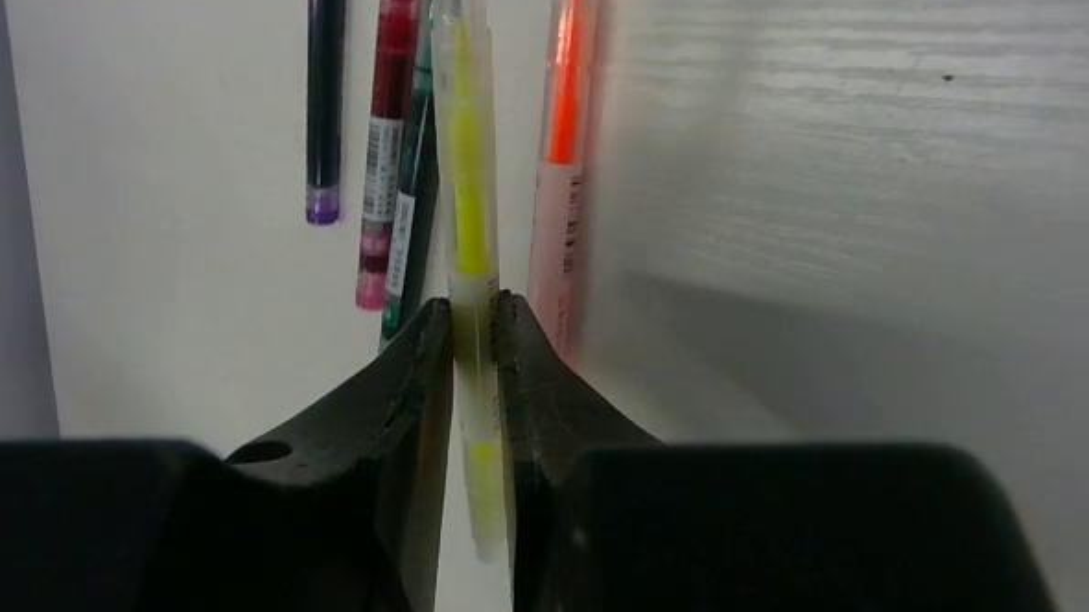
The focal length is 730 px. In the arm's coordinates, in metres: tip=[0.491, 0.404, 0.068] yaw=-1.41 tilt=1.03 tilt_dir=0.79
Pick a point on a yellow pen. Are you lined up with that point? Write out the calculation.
Yellow pen: at (465, 104)
Spot straight below the gripper: (562, 293)
Gap right in the image ~ 0.017 m, after correcting for the viewing angle (in raw pixels, the point is left of the landing spot)
Gap up in the image ~ 0.041 m
Image right, in the arm's axes = (cos(yaw), sin(yaw)) = (cos(-1.41), sin(-1.41)) = (0.160, -0.987)
Image up, in the arm's axes = (-sin(yaw), cos(yaw)) = (0.987, 0.160)
Move = gap right * image right + gap up * image up = 0.017 * (0.160, -0.987) + 0.041 * (0.987, 0.160) = (0.043, -0.010) m
New position = tip + move = (0.491, 0.404) + (0.043, -0.010) = (0.534, 0.394) m
Length of the move = sqrt(0.043**2 + (-0.010)**2) = 0.044 m
Lined up (within 0.02 m)? 0.044 >= 0.02, so no
